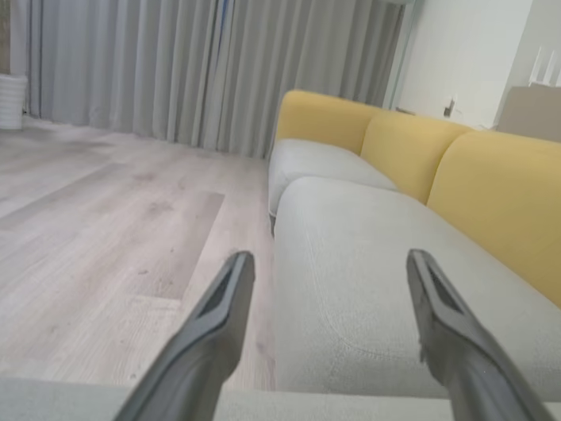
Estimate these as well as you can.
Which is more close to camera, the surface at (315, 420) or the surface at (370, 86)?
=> surface at (315, 420)
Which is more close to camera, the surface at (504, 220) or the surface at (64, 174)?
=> surface at (504, 220)
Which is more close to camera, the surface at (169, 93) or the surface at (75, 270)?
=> surface at (75, 270)
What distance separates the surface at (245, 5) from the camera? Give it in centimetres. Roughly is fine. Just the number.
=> 330
